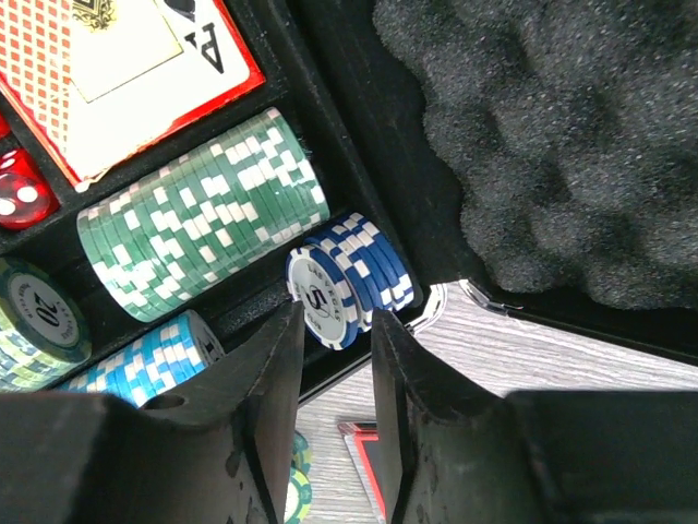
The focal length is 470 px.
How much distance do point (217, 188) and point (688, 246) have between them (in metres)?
0.120

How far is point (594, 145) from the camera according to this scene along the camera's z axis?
11.5cm

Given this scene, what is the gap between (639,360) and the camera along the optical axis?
0.903 feet

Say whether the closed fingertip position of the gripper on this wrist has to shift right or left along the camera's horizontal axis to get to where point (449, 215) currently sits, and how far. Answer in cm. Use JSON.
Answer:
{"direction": "right", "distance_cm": 3.9}

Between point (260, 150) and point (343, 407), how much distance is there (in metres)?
0.135

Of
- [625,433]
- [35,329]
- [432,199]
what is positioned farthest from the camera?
[432,199]

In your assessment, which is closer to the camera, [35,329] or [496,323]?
[35,329]

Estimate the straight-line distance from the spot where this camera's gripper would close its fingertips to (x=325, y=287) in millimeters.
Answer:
15

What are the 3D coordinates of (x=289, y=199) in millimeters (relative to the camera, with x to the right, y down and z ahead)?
(-18, -18, 139)

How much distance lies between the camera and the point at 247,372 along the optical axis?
9.0 centimetres

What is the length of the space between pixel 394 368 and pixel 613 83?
0.077 metres

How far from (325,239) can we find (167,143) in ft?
0.190

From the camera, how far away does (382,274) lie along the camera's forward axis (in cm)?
15.5

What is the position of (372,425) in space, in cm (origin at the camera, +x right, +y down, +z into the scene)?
(1.1, 7.9, 22.8)

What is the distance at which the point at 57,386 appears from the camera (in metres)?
0.148

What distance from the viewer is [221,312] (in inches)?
6.86

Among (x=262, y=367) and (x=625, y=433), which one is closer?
(x=625, y=433)

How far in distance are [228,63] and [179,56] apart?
1.4 centimetres

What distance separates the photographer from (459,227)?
163 millimetres

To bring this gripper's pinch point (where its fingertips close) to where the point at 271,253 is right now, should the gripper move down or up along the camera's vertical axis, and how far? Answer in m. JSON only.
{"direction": "up", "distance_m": 0.020}

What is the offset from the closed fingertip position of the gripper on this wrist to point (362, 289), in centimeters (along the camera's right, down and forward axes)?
(0.9, -0.8, 0.5)

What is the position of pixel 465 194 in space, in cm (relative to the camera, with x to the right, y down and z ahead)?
(3.9, -2.2, 15.8)

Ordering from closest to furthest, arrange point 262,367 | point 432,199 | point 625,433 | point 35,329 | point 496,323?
1. point 625,433
2. point 262,367
3. point 35,329
4. point 432,199
5. point 496,323

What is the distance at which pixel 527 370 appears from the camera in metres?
0.250

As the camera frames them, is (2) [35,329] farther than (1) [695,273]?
Yes

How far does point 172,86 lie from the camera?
137 millimetres

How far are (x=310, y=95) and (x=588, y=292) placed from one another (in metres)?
0.101
